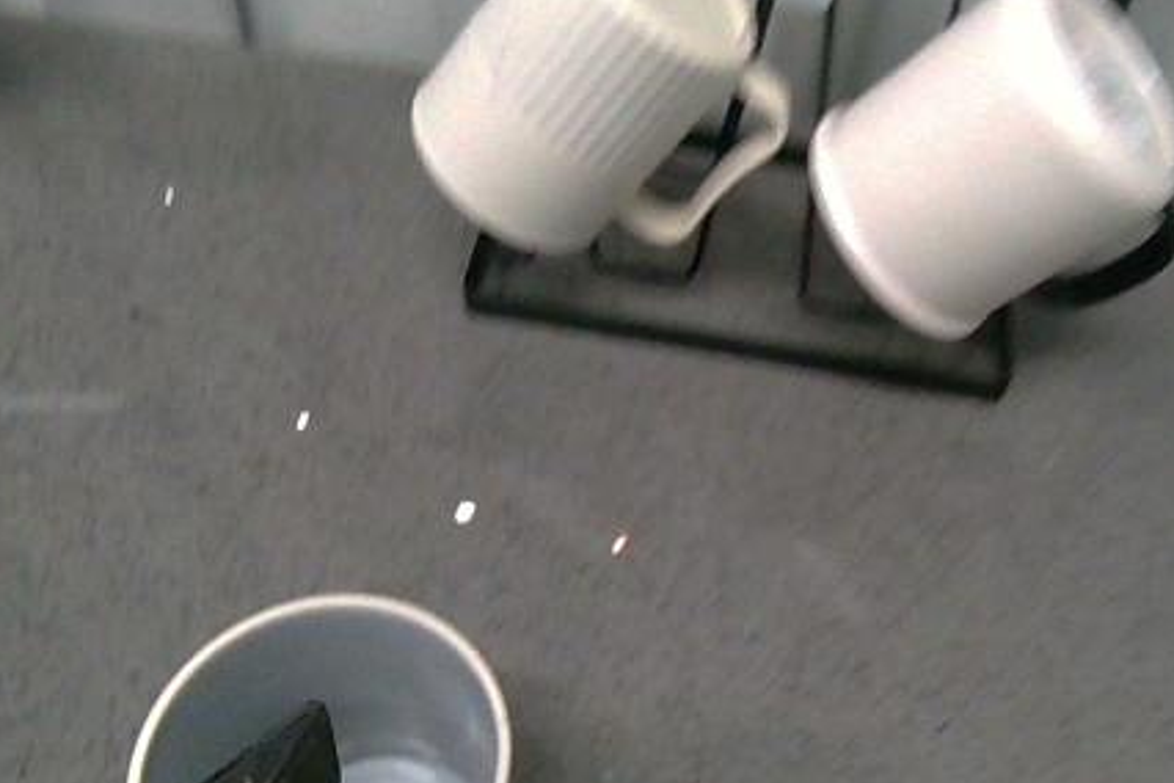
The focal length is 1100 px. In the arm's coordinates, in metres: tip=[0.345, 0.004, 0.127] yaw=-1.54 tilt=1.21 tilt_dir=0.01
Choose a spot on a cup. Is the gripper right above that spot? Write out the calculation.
Cup: pixel (607, 39)
Spot straight below the gripper: below the picture
Error right in the picture ≈ -0.026 m
Error up in the picture ≈ 0.266 m
Picture right, in the arm's axes = (cos(yaw), sin(yaw)) = (cos(-1.54), sin(-1.54)) = (0.031, -1.000)
Picture up, in the arm's axes = (-sin(yaw), cos(yaw)) = (1.000, 0.031)
Move = error right × picture right + error up × picture up = -0.026 × (0.031, -1.000) + 0.266 × (1.000, 0.031) = (0.265, 0.034) m
Target = tip + move = (0.345, 0.004) + (0.265, 0.034) = (0.610, 0.038) m
Length of the move = √(0.265² + 0.034²) = 0.267 m
Lined up (within 0.02 m)? 0.267 ≥ 0.02, so no
